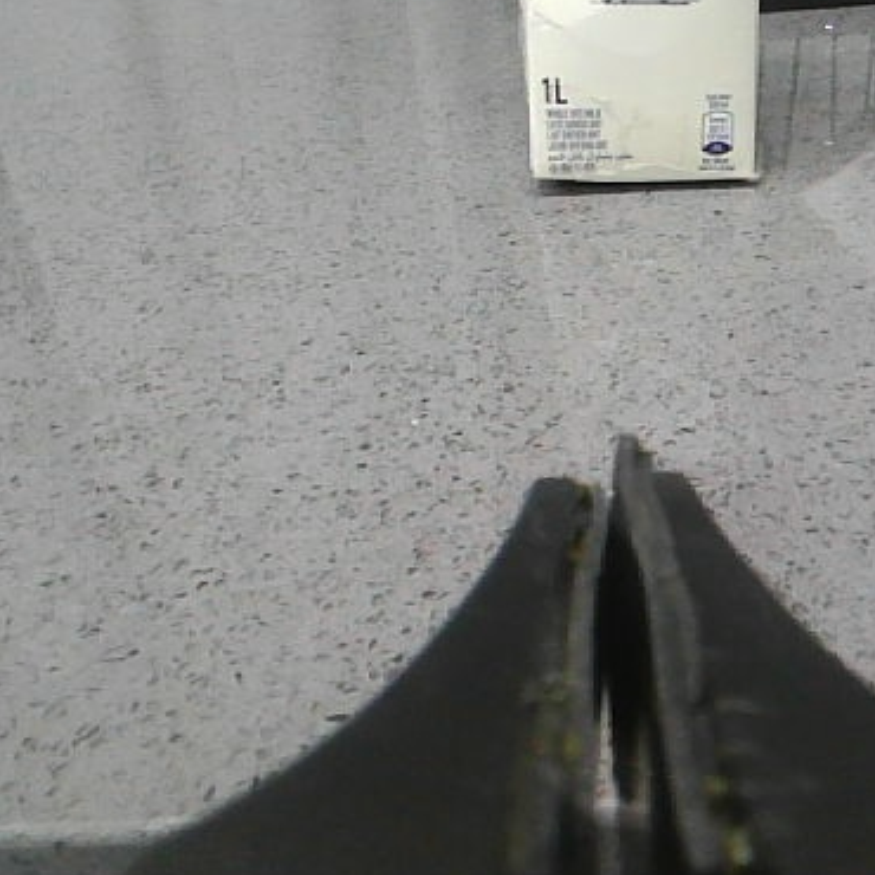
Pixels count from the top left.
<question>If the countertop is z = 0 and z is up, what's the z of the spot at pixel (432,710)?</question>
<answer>Measured up from the countertop, the spot at pixel (432,710) is at 3.7 in.</answer>
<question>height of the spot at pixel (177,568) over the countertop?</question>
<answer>Measured up from the countertop, the spot at pixel (177,568) is at 0.0 in.</answer>
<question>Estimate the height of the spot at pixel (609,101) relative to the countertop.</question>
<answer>Relative to the countertop, the height of the spot at pixel (609,101) is 1.3 in.</answer>
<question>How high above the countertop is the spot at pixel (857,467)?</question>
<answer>The spot at pixel (857,467) is 0.0 in above the countertop.</answer>
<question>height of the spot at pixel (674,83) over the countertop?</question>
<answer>Relative to the countertop, the height of the spot at pixel (674,83) is 1.5 in.</answer>
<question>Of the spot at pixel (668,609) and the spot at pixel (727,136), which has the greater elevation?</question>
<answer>Of the spot at pixel (668,609) and the spot at pixel (727,136), the spot at pixel (668,609) is higher.</answer>
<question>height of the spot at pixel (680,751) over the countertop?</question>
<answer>The spot at pixel (680,751) is 3.5 in above the countertop.</answer>
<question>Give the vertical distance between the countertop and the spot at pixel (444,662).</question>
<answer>The spot at pixel (444,662) is 3.6 in above the countertop.</answer>
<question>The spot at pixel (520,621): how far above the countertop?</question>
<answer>The spot at pixel (520,621) is 3.5 in above the countertop.</answer>
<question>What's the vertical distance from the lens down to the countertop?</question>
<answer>The lens's height over the countertop is 5.9 in.</answer>
